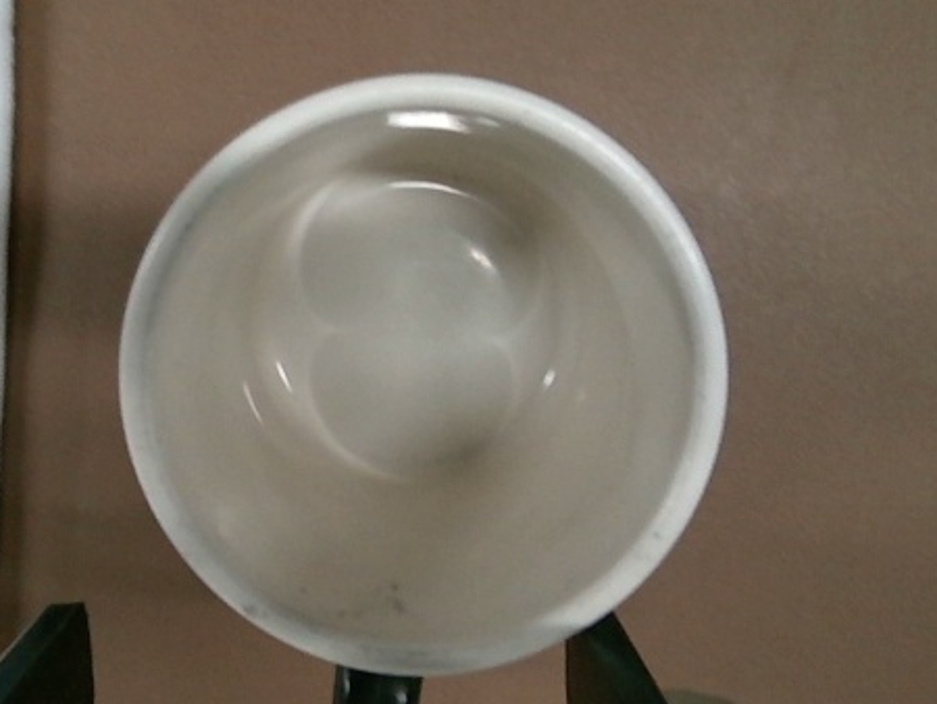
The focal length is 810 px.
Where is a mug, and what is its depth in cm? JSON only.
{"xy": [425, 359], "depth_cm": 19.8}
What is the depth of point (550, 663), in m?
0.215
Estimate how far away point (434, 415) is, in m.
0.200
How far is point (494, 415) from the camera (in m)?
0.198
